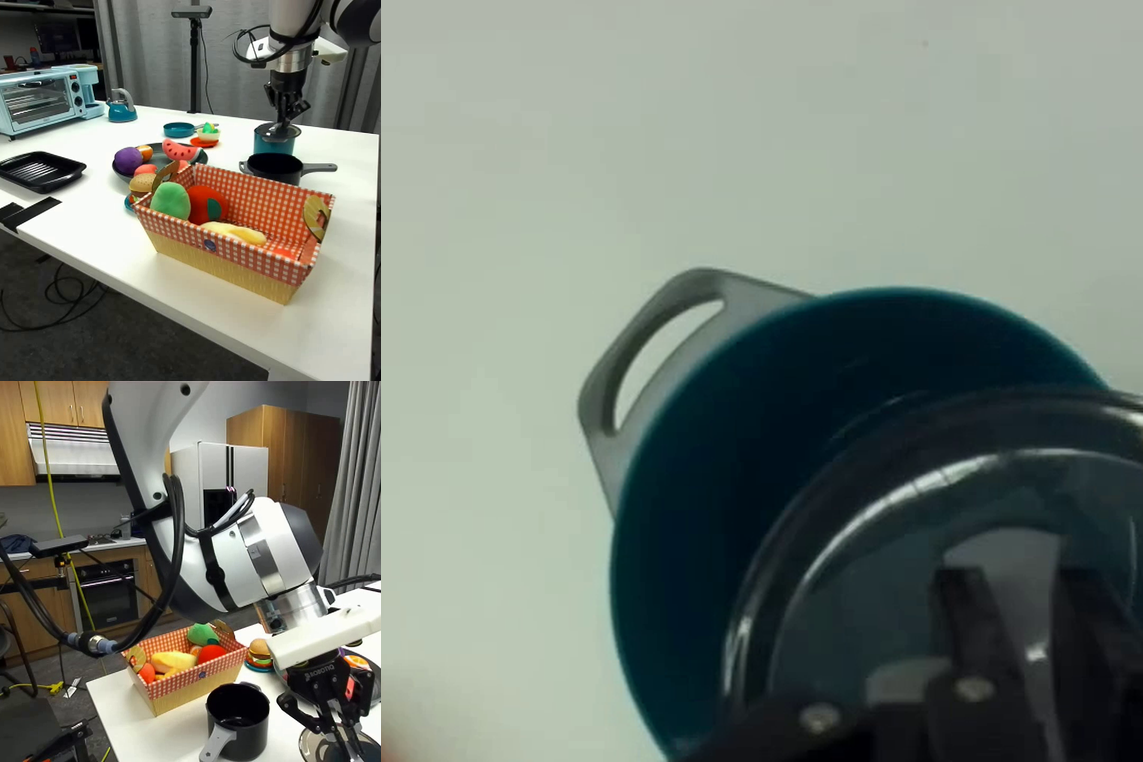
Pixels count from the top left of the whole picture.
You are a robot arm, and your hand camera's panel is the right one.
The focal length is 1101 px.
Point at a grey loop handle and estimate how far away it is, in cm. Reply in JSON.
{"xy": [753, 300], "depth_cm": 22.4}
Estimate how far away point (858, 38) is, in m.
0.310
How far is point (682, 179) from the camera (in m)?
0.325
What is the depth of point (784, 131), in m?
0.315
